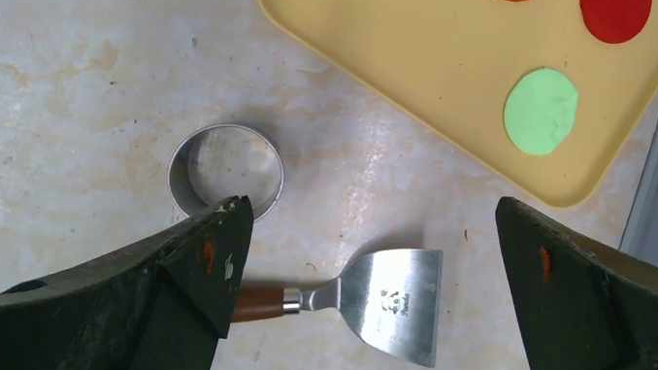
Given the pale green disc seen at (542, 111), is the yellow tray seen at (407, 37) down or up from it in the picture?
Up
in the frame, does the steel scraper sit left or right of the red disc seen at (616, 2)?
Left
If the pale green disc seen at (542, 111) had to go to where the steel scraper seen at (398, 289) is, what would the move be in the camera's left/right, up/down and forward/back directions?
11.7 cm to the left, 13.5 cm down, 2.5 cm back
The steel scraper is the goal: which vertical direction on screen gets the red disc seen at (616, 2) there?
Down
In the picture, would the pale green disc seen at (542, 111) be moved right or left to get to the yellow tray seen at (407, 37)?
Left
